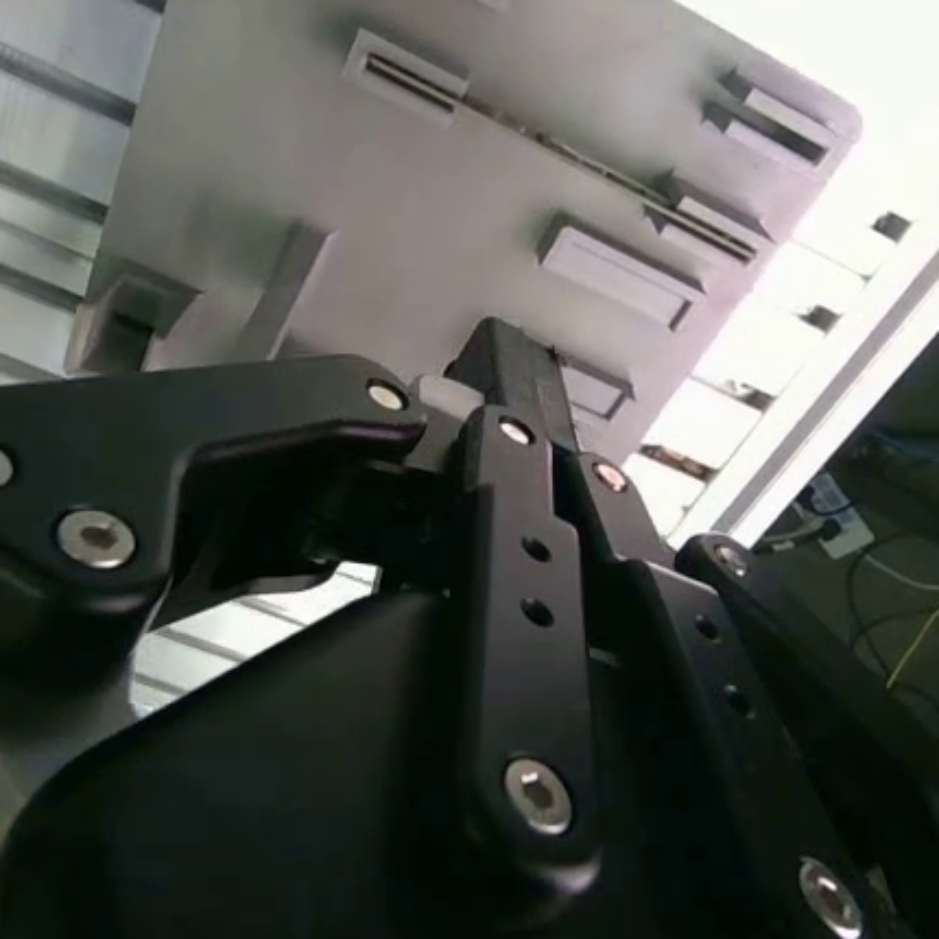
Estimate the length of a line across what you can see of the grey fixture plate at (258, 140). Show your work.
Real size ≈ 21.0 cm
Edge pixels: (145, 85), (769, 251)
Apparent size = √((769 − 145)² + (251 − 85)²) = 646 px
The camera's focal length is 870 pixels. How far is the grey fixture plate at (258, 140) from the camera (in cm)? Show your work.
Distance from the camera = focal length × real size ÷ apparent size = 870 × 21.0 ÷ 646 = 28.3 cm
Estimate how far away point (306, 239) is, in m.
0.297
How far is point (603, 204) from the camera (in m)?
0.295
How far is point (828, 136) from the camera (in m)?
0.259
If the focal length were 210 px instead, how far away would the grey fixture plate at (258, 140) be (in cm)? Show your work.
Distance from the camera = focal length × real size ÷ apparent size = 210 × 21.0 ÷ 646 = 6.8 cm
